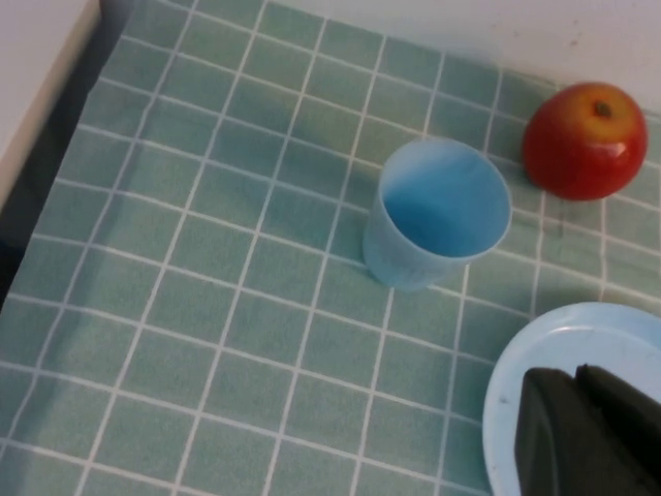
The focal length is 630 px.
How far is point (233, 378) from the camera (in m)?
0.398
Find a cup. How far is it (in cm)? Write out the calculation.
Position in the image: (441, 209)
Edges: (362, 248), (496, 169)
Size in the image = sqrt((496 - 362)^2 + (248 - 169)^2) = 156 px
True size ≈ 10.3 cm
Depth = focal length * true size / size in the image = 630 * 10.3 / 156 = 41.6 cm
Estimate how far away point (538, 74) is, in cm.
54.7
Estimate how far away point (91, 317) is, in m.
0.399
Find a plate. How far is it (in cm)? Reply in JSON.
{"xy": [616, 338], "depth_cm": 45.4}
